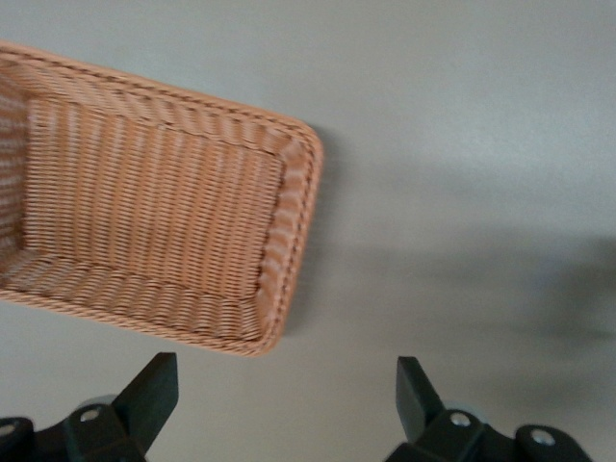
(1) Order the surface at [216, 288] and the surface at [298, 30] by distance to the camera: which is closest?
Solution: The surface at [298, 30]
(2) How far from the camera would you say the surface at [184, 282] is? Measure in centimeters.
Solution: Around 43.6 cm
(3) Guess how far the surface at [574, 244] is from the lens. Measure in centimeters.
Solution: Around 43.0 cm
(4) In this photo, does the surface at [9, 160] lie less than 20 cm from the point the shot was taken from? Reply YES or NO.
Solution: NO
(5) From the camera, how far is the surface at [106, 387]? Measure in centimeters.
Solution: Around 46.9 cm
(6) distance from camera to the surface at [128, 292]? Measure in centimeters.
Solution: Around 41.4 cm
